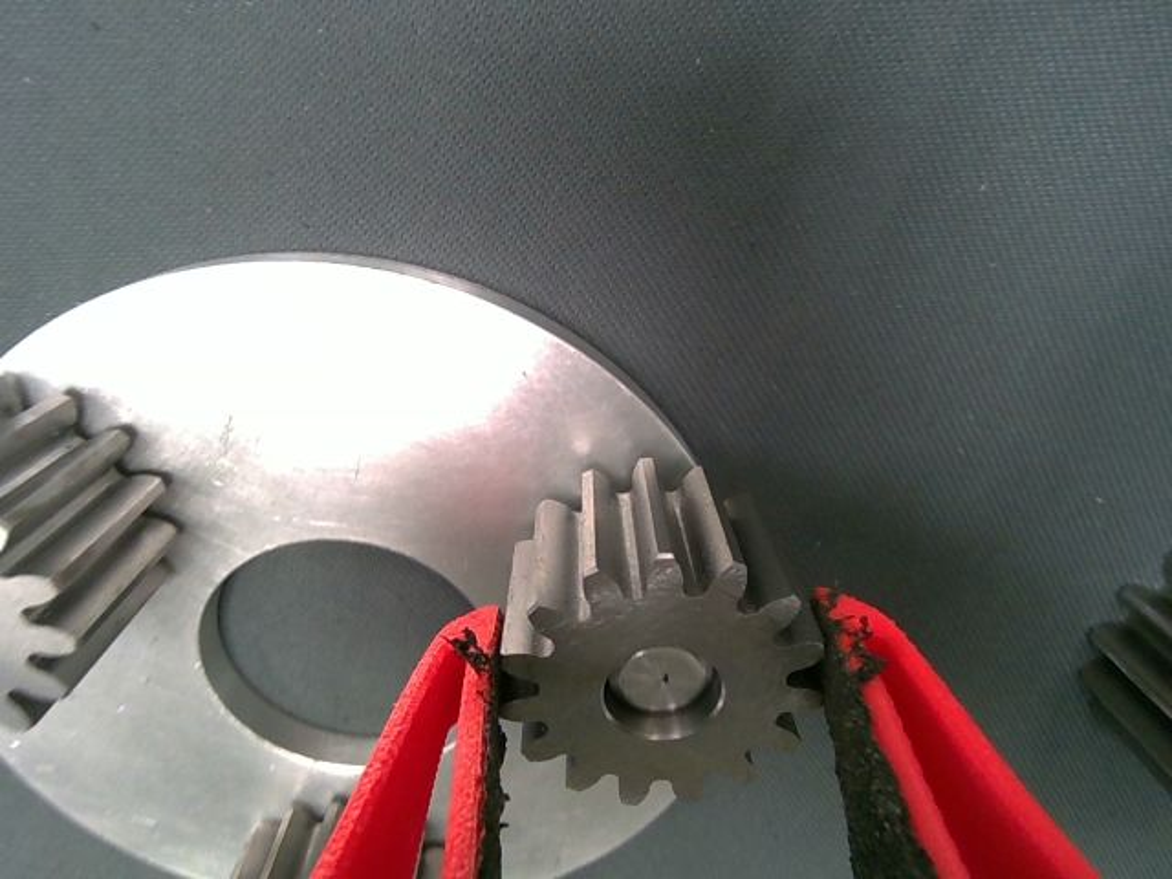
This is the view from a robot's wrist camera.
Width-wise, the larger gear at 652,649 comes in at 0.04 meters.
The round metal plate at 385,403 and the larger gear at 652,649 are 0.05 meters apart.
